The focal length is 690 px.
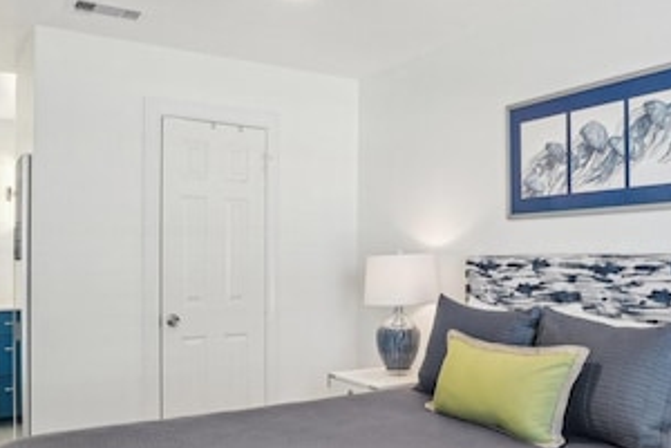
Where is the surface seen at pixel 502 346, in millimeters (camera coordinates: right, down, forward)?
(629, 458, 2518)

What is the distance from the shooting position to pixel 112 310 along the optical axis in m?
3.93

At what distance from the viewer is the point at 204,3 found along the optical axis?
11.3 ft

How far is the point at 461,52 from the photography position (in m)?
3.76

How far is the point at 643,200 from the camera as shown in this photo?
106 inches

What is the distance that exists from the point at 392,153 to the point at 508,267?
1.33 m

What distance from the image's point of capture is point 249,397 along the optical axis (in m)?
4.30

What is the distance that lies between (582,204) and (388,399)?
47.4 inches

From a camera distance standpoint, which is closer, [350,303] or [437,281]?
[437,281]

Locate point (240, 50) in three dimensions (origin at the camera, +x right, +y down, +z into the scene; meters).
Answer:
(-0.53, -1.00, 4.17)

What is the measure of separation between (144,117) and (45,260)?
36.8 inches

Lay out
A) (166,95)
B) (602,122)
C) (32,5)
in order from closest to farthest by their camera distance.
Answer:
1. (602,122)
2. (32,5)
3. (166,95)

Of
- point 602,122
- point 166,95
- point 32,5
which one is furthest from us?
point 166,95

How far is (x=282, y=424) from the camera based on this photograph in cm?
252

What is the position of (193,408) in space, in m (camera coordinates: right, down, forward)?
(-0.80, 1.08, 4.12)

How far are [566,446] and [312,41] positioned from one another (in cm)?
266

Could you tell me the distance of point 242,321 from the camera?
14.1ft

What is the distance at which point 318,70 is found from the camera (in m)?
4.54

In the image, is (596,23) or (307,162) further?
(307,162)

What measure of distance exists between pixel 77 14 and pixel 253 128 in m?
1.16

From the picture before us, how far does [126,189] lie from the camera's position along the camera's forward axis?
4.00 meters

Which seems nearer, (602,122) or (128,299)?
(602,122)

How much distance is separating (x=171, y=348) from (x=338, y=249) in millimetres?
1232
